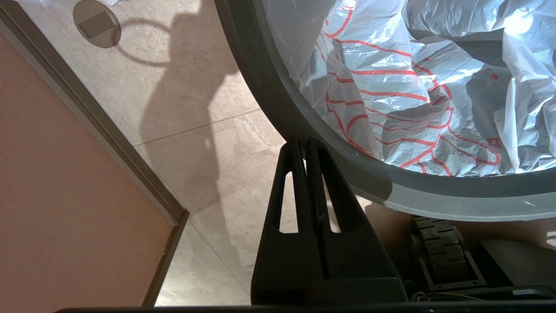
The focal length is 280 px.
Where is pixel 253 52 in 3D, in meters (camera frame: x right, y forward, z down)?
(-0.011, 0.132, -0.050)

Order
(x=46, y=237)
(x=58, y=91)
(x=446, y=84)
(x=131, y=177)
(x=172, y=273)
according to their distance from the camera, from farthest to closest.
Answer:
(x=172, y=273) > (x=131, y=177) > (x=58, y=91) > (x=46, y=237) > (x=446, y=84)

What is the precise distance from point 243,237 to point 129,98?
14.79 inches

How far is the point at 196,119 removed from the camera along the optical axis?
458 mm

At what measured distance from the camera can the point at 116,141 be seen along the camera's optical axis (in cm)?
46.8

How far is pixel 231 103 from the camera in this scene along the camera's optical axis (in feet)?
1.43

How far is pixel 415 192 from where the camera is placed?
155 millimetres

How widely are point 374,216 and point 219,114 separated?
0.38 metres

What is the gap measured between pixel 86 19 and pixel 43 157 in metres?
0.19

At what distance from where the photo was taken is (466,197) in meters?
0.15

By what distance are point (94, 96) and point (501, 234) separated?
0.80 metres

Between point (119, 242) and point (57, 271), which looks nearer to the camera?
point (57, 271)

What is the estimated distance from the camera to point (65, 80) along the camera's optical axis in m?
0.40

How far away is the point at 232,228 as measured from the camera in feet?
2.06

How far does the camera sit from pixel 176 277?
2.493 feet

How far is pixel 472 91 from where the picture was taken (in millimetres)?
182

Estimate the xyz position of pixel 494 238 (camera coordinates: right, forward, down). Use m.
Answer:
(0.440, 0.565, 0.158)

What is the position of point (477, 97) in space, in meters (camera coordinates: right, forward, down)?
(0.128, 0.179, -0.041)

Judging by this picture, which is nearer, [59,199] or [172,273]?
[59,199]

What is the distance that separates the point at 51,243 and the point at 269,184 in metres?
0.33

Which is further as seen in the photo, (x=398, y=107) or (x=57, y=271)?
(x=57, y=271)

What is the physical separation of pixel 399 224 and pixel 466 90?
0.46 metres

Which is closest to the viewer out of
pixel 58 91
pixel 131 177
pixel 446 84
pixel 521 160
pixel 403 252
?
pixel 521 160
